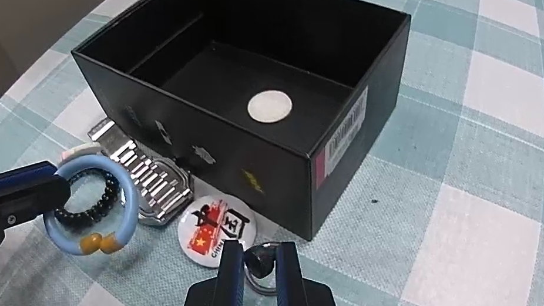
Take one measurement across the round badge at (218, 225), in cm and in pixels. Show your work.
Real span ≈ 4.2 cm
Edge pixels: (182, 248), (248, 207)
Span in pixels = √((248 − 182)² + (248 − 207)²) = 78 px
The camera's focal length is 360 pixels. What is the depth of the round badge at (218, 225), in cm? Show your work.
Distance from the camera = focal length × real span / span in pixels = 360 × 4.2 / 78 = 19.4 cm
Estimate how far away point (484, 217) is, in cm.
17.7
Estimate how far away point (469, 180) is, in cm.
19.2
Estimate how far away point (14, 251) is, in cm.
20.0
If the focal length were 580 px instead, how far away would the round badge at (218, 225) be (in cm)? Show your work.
Distance from the camera = focal length × real span / span in pixels = 580 × 4.2 / 78 = 31.2 cm
